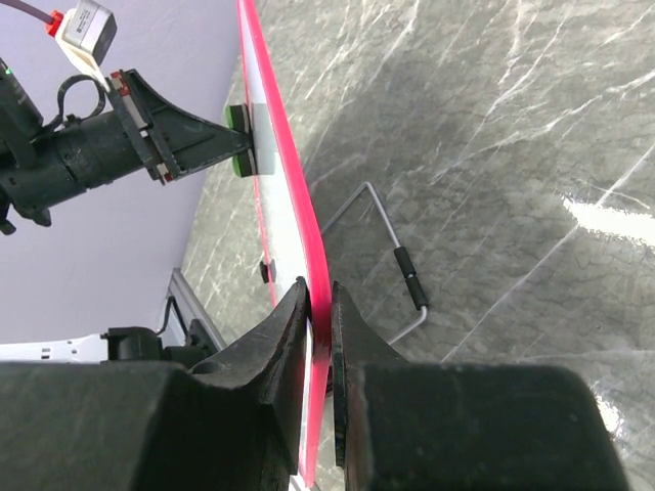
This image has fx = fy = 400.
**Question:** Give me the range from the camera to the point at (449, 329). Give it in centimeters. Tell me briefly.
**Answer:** Depth: 29.3 centimeters.

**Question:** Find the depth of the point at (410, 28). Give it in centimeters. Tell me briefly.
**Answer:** 37.8 centimeters from the camera.

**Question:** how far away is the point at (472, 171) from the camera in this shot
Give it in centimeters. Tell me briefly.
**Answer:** Its depth is about 30.0 centimeters.

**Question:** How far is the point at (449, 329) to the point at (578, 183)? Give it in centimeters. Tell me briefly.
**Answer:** Close to 12.9 centimeters.

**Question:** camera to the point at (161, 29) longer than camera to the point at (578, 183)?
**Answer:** yes

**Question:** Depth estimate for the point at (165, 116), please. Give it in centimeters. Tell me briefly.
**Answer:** It's roughly 35.5 centimeters from the lens.

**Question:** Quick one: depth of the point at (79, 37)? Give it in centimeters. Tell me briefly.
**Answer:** Roughly 31.5 centimeters from the viewpoint.

